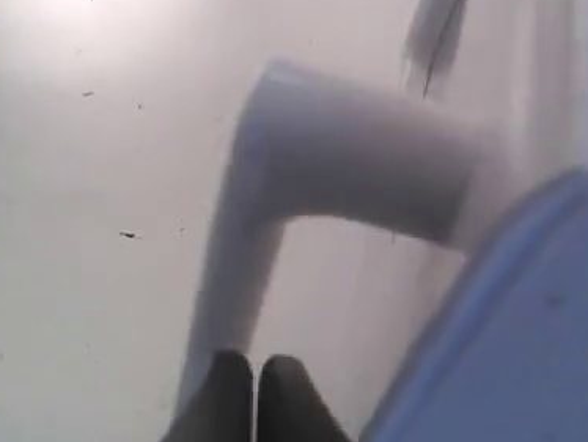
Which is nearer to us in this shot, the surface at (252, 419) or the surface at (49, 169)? The surface at (252, 419)
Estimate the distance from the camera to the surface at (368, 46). 53.4 cm
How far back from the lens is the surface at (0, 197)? 38.8 cm
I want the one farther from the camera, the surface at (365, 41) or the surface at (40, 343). The surface at (365, 41)
